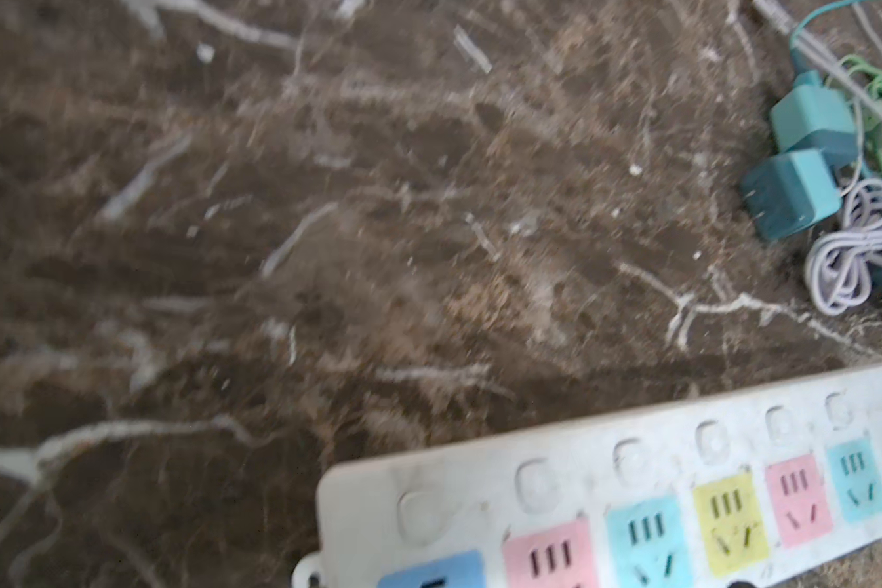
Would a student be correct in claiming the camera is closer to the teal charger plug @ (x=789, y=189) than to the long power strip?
no

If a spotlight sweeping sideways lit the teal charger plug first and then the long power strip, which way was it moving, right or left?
left

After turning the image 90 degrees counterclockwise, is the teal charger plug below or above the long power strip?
above

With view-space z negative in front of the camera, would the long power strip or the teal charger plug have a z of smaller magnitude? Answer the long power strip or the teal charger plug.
the long power strip

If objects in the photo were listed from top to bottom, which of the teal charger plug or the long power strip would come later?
the long power strip

